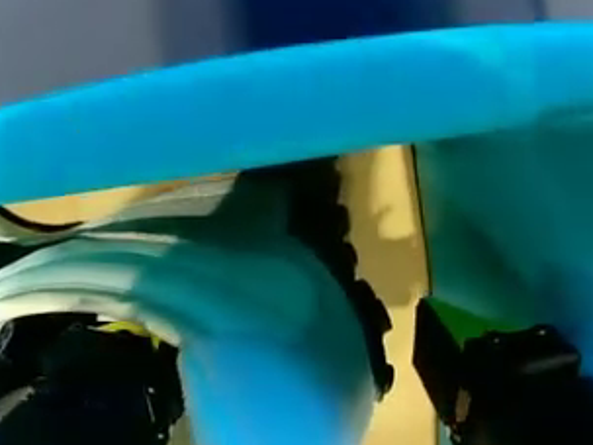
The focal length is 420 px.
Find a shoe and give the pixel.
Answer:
(255, 420)

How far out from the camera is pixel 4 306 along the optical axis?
0.270 ft

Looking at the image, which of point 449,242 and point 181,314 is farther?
point 449,242

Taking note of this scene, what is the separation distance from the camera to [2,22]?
0.505 ft

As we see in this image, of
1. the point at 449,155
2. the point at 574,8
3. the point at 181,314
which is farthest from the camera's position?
the point at 574,8

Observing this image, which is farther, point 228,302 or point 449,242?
point 449,242

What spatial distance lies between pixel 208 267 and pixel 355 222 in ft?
0.297

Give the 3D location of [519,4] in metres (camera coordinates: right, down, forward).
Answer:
(0.104, -0.096, 0.152)

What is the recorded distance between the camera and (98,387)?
0.231 feet

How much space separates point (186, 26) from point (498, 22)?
5.46 inches

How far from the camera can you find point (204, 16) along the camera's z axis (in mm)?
155

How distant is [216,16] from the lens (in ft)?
0.509

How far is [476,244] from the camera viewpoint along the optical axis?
11.8 centimetres

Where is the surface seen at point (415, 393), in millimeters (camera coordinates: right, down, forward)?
(56, 85, 184)

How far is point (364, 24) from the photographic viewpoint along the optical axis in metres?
0.156

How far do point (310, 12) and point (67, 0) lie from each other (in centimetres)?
11.6

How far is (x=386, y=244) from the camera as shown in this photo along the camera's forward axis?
0.553 feet

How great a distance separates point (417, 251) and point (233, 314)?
0.111 meters
